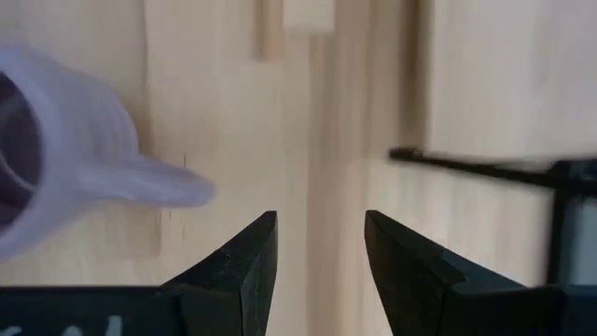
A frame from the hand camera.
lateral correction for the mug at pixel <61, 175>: left
